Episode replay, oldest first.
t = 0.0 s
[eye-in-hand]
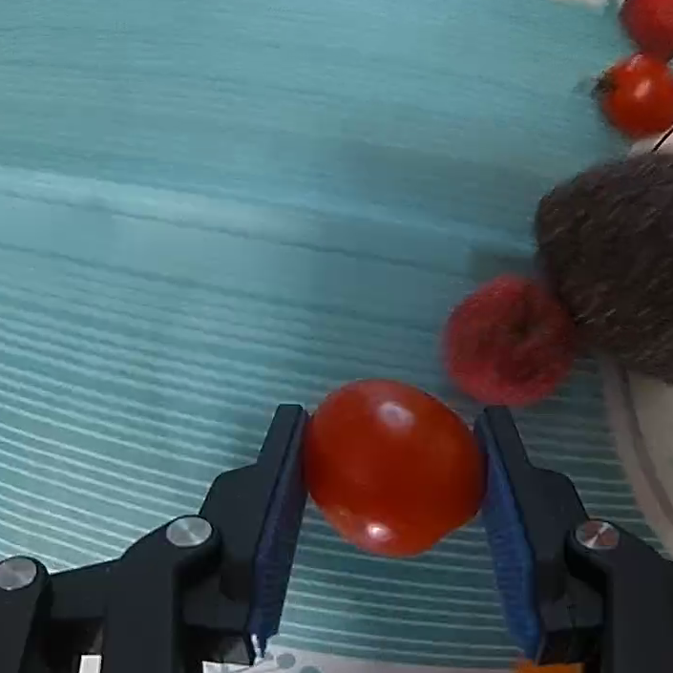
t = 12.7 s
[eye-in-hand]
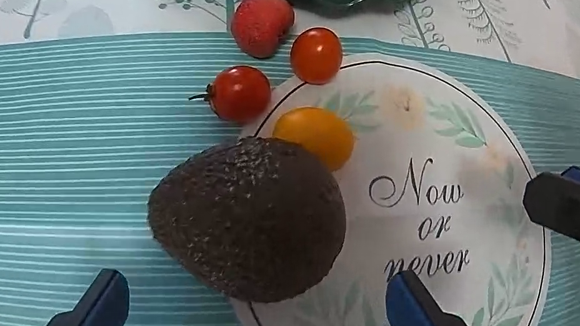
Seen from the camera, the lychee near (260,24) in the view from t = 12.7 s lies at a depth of 18.1cm.
